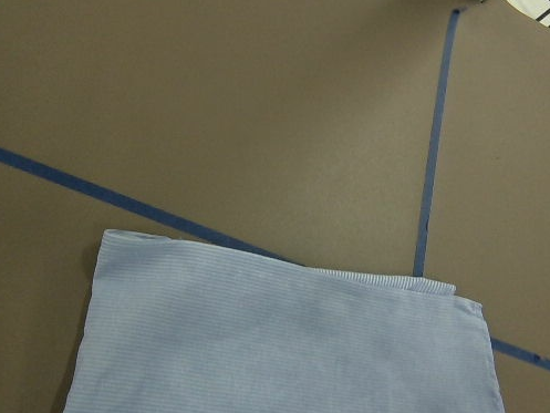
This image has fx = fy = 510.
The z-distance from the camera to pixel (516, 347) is 45 cm.
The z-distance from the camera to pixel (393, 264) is 43 cm.
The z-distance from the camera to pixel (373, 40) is 52 cm.
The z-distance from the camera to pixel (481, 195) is 49 cm.
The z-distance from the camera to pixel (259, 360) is 36 cm.
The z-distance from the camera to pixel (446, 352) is 40 cm.
